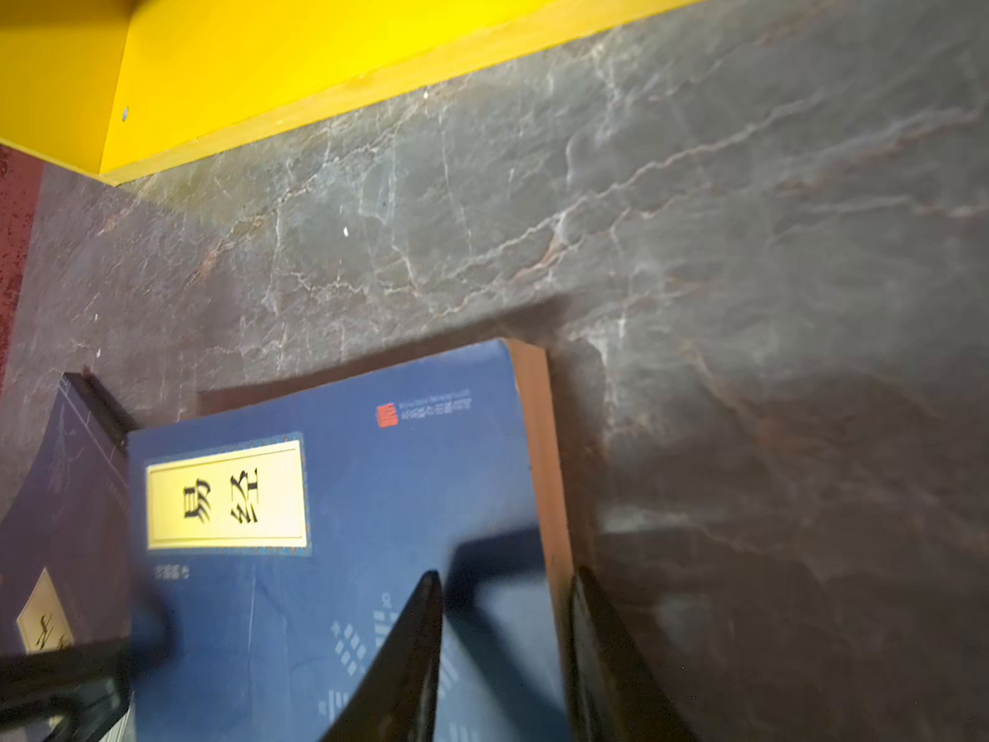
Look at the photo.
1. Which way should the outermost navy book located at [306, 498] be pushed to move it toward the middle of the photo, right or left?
Right.
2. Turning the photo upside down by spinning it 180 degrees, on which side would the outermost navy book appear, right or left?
Right.
